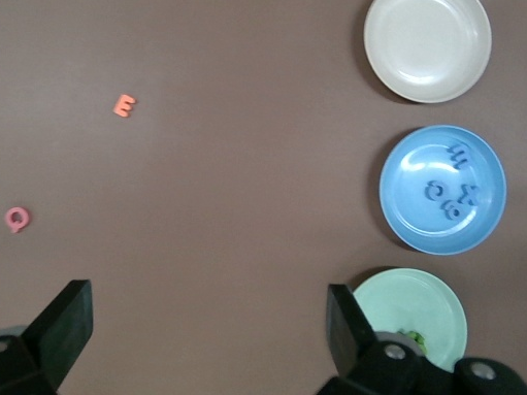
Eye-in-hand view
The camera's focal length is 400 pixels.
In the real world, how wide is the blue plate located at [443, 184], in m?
The estimated width of the blue plate located at [443, 184] is 0.191 metres.
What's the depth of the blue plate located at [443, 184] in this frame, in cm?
Seen from the camera, the blue plate located at [443, 184] lies at a depth of 62.2 centimetres.
